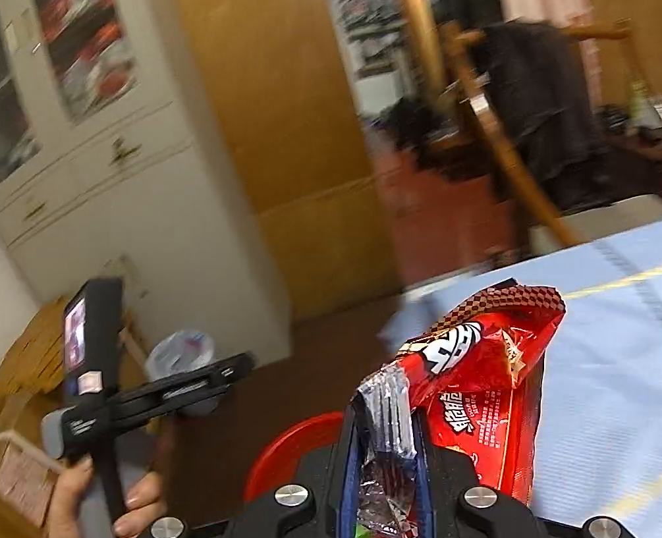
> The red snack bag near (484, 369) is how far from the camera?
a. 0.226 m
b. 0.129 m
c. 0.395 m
b
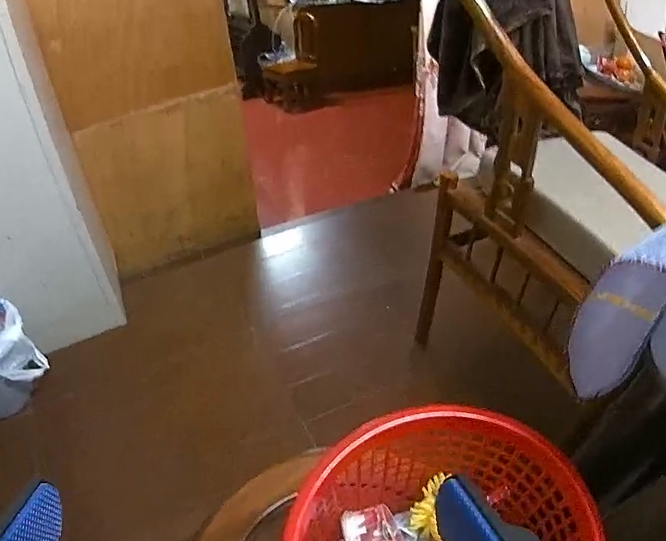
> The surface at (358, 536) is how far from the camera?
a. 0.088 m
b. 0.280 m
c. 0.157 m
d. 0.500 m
b
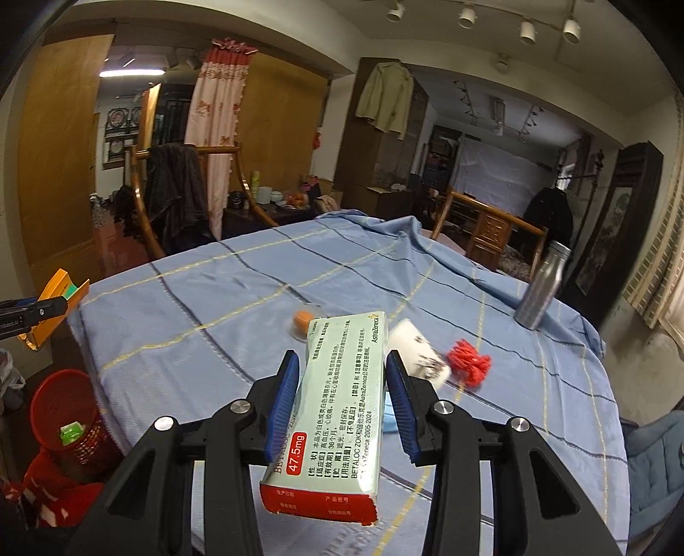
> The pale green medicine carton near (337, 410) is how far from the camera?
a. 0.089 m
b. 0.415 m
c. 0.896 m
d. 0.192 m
a
